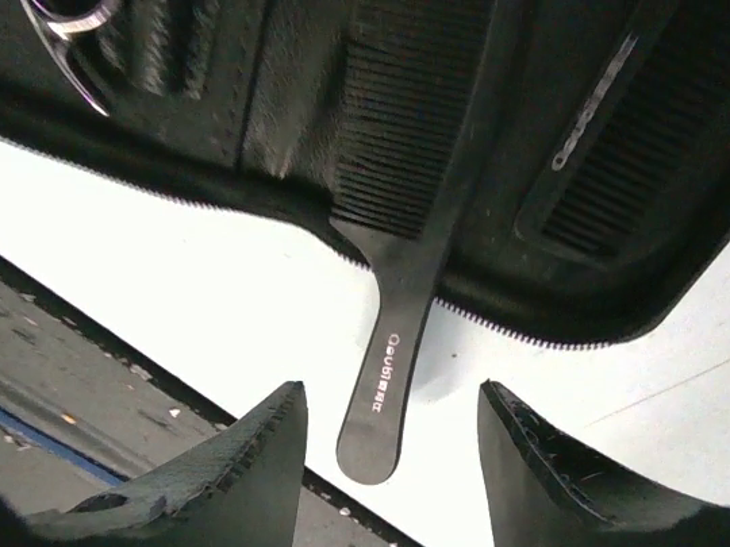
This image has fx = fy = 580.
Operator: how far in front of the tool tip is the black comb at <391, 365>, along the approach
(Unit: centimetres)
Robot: Around 1.8 cm forward.
